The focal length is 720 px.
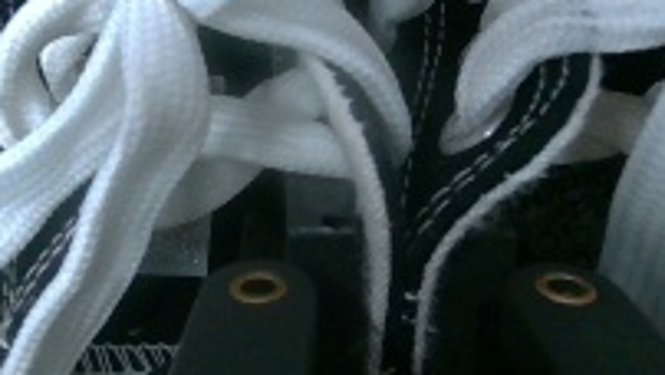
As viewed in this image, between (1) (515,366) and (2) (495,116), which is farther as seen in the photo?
(2) (495,116)

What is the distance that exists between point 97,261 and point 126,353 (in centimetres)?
2.2

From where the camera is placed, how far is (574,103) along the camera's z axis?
89mm

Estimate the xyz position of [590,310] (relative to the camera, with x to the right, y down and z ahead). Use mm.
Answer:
(25, 12, 71)

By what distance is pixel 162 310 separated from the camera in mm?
105

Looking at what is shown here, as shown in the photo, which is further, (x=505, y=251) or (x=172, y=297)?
(x=172, y=297)

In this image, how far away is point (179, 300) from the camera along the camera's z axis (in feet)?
0.345

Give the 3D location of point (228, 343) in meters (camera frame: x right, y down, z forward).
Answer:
(-0.009, 0.014, 0.065)

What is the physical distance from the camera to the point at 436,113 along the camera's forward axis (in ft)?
0.337

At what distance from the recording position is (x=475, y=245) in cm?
8.2

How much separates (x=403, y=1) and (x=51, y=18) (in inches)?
2.02

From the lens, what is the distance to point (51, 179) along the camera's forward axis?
0.283 feet

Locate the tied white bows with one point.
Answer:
(162,60)

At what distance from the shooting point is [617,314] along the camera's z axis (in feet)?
0.230

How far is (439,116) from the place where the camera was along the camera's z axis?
0.101 metres

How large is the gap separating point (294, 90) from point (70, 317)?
0.040 metres
